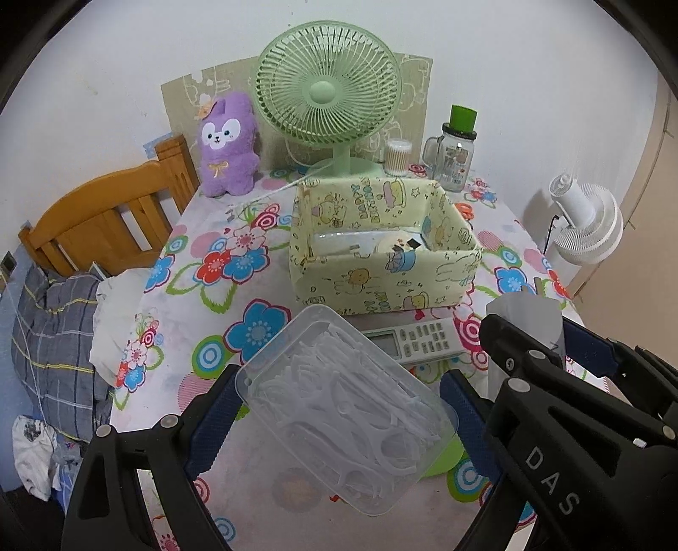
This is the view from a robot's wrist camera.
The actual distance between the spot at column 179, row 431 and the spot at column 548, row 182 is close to 1035 mm.
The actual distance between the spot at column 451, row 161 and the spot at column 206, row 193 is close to 525 mm.
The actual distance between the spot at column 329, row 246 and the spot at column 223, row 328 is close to 186 mm.
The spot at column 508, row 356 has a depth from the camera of 88 mm.
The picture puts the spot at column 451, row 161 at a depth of 441 mm.
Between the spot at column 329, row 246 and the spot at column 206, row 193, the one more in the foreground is the spot at column 329, row 246.
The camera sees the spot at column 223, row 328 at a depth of 302 mm.
